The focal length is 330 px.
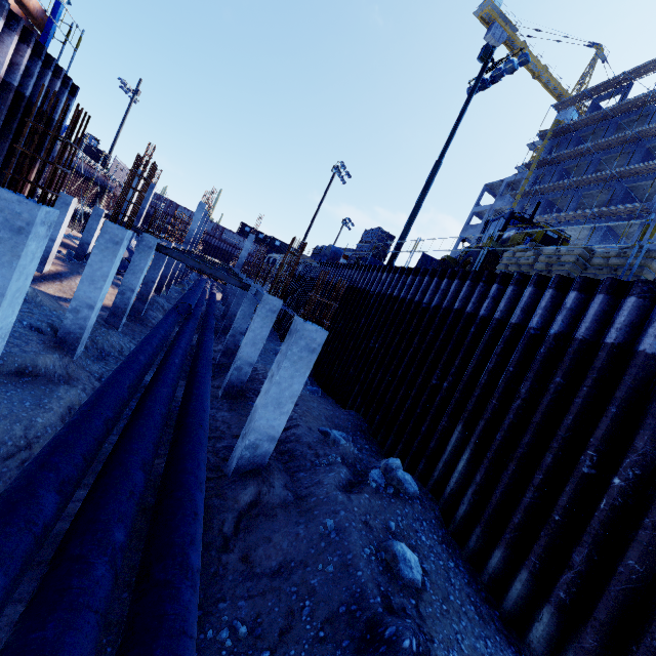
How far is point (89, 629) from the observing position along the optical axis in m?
2.79

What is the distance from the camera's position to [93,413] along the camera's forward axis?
5473mm

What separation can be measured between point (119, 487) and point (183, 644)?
2071 millimetres

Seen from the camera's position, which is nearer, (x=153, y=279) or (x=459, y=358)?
(x=459, y=358)

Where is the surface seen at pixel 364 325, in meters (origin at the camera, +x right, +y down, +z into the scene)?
(1.56, -0.11, 14.05)

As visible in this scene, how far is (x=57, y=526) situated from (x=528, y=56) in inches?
867

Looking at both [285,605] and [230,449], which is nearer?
[285,605]

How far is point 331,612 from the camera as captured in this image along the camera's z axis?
4.60 metres

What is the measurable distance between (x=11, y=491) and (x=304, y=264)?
79.4 feet

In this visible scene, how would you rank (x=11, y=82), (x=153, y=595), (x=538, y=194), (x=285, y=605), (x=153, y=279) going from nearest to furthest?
(x=153, y=595) < (x=285, y=605) < (x=11, y=82) < (x=153, y=279) < (x=538, y=194)

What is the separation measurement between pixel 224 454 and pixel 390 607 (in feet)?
15.9

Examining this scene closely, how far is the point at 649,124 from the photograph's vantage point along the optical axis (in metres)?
31.3

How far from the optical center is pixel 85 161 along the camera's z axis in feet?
96.0

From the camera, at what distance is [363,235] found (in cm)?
2083

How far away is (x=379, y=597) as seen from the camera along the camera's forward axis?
4.68 meters

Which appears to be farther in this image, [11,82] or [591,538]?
[11,82]

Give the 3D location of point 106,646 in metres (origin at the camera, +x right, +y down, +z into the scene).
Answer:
(-2.73, 3.91, 4.03)

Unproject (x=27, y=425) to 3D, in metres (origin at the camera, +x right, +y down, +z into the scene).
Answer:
(-6.10, 1.98, 6.65)

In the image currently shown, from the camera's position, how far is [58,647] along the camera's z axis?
2539 millimetres

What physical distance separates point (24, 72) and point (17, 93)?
1.66 ft

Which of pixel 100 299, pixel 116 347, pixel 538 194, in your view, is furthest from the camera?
pixel 538 194

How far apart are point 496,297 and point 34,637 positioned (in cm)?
934

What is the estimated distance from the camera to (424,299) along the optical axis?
35.5 ft
